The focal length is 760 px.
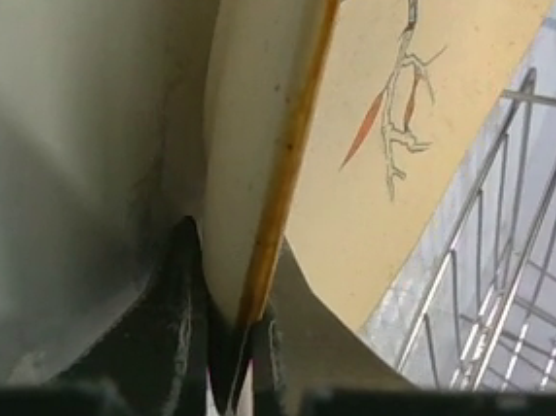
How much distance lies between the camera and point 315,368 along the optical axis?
84 mm

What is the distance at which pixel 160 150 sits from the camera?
125 millimetres

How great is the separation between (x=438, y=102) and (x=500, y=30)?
0.04 meters

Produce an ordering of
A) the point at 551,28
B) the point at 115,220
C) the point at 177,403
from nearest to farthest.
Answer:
the point at 177,403
the point at 115,220
the point at 551,28

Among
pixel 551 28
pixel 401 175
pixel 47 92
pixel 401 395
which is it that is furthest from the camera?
pixel 551 28

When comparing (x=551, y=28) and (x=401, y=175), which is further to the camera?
(x=551, y=28)

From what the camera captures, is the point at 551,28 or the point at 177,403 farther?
the point at 551,28

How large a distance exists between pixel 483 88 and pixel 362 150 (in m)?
0.08

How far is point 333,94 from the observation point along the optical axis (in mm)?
169

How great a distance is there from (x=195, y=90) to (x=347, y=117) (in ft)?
0.20

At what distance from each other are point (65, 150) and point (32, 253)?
0.01m

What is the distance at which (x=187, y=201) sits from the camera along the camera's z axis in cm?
14.0

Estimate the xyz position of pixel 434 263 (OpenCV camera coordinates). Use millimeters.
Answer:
(79, 27, 393)

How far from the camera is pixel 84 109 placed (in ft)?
0.34

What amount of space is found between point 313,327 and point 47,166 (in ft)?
0.14

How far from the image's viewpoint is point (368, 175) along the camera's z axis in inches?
8.27

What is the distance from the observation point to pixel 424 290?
392 mm

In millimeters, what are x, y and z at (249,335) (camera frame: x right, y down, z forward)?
(-4, 17, 103)

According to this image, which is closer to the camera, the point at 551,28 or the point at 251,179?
the point at 251,179

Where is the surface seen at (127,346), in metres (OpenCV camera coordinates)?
(-0.018, 0.016, 0.090)

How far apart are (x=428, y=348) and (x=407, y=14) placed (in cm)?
31.2

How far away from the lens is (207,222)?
11.0 centimetres

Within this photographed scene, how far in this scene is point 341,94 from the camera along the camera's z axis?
0.17m
